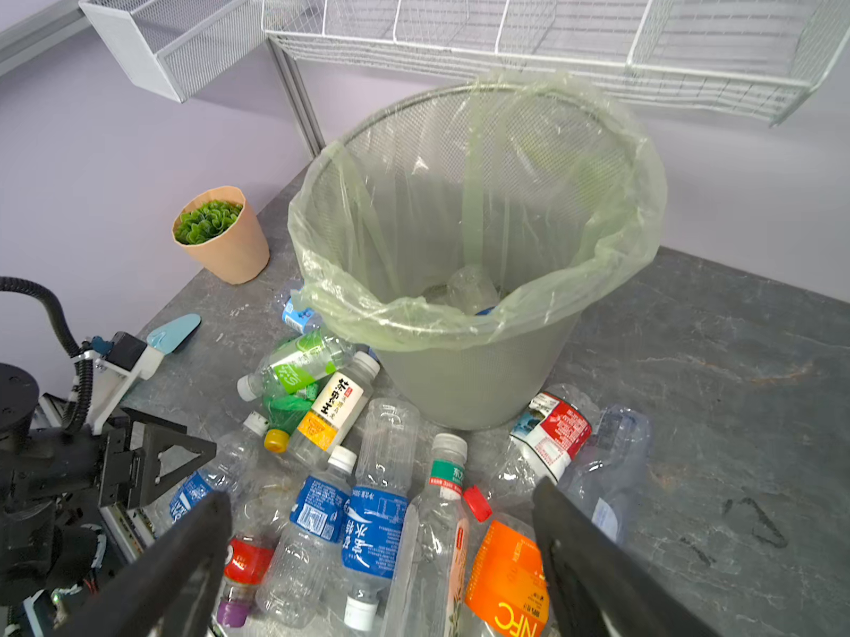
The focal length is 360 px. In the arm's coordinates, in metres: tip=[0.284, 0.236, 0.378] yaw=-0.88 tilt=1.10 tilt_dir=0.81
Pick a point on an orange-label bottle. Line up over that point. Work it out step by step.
Orange-label bottle: pixel (509, 600)
Spot straight below the gripper: (449, 560)
Gap right in the image ≈ 0.049 m
Gap up in the image ≈ -0.029 m
Image right, in the arm's axes = (cos(yaw), sin(yaw)) = (cos(-0.88), sin(-0.88)) = (0.637, -0.771)
Image up, in the arm's axes = (-sin(yaw), cos(yaw)) = (0.771, 0.637)
Move = gap right * image right + gap up * image up = 0.049 * (0.637, -0.771) + (-0.029) * (0.771, 0.637) = (0.009, -0.056) m
New position = tip + move = (0.284, 0.236) + (0.009, -0.056) = (0.293, 0.180) m
Distance to move = sqrt(0.009^2 + (-0.056)^2) = 0.057 m
Lined up already (within 0.02 m)? 0.057 >= 0.02, so no
